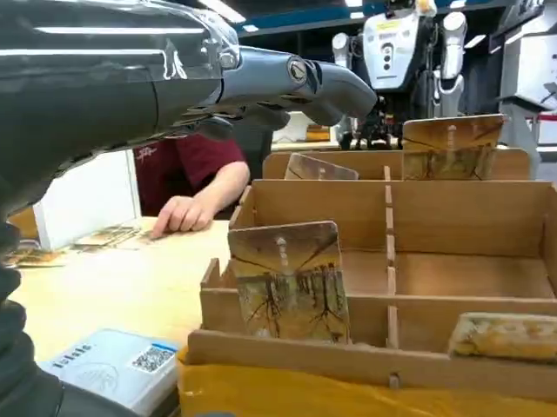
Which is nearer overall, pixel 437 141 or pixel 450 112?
pixel 437 141

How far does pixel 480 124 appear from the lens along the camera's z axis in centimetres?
21.3

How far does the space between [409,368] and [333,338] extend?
0.134ft

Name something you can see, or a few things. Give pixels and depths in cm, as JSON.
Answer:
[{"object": "upright card", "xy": [290, 281], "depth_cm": 18.0}]

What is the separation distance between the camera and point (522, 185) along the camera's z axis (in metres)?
0.234

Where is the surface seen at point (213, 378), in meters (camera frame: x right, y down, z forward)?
(-0.030, 0.078, 0.170)

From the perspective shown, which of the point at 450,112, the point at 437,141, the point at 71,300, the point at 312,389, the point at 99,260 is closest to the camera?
the point at 312,389

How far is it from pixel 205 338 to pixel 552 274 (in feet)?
0.661

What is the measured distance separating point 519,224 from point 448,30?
1870 millimetres

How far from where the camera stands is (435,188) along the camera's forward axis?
0.244 m

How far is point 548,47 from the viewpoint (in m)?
4.188

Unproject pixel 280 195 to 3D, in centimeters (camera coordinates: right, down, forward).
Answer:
(0.1, -1.0, 27.2)

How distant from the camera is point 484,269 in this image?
0.785 ft

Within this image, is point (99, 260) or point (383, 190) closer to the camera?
point (383, 190)

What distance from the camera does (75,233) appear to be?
0.561 meters

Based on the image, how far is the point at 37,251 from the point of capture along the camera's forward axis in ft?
1.709

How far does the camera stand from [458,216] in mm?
247

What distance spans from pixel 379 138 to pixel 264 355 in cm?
216.6
